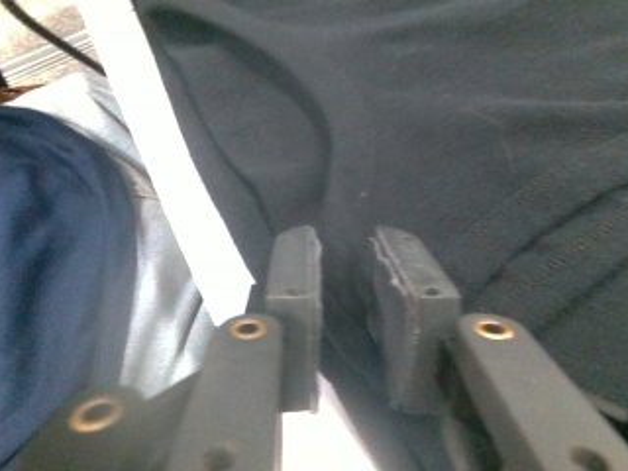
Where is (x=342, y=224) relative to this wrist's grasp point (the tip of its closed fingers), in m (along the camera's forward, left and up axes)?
(0.026, -0.003, 0.010)

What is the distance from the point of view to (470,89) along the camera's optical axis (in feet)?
0.566

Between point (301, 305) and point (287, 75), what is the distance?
12.9 cm

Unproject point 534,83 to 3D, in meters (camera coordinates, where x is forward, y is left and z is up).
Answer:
(0.171, -0.088, 0.061)

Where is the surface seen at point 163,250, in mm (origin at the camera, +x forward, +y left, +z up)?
(244, 87, -8)

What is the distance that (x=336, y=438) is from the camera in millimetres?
97

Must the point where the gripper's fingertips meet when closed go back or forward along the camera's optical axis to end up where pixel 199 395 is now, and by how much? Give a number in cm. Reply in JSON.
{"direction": "back", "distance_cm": 5.7}

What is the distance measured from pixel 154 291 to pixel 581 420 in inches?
8.66

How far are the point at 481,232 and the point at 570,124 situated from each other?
6.0 cm

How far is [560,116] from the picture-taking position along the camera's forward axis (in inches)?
6.21

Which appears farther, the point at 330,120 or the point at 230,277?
the point at 330,120

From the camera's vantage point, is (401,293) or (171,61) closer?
(401,293)

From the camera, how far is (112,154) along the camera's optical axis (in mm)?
289

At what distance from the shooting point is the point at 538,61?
0.176 m

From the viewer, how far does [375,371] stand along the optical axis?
107 mm

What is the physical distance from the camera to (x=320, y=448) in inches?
3.76

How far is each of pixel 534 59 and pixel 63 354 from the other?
0.831 ft

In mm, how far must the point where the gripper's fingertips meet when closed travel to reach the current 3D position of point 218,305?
37

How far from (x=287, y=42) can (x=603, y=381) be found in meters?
0.168

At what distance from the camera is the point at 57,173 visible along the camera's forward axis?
0.255 metres

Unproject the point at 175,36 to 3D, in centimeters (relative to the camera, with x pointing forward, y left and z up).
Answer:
(19.9, 6.5, 9.4)

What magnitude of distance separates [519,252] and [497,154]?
43 millimetres

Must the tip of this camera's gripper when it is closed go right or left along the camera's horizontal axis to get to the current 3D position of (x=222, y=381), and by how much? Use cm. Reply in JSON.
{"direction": "left", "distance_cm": 1.9}

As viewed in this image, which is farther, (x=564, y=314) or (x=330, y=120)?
(x=330, y=120)

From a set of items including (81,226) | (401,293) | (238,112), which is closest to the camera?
(401,293)

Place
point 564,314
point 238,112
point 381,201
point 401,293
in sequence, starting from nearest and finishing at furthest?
point 401,293
point 564,314
point 381,201
point 238,112

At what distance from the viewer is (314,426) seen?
9.8cm
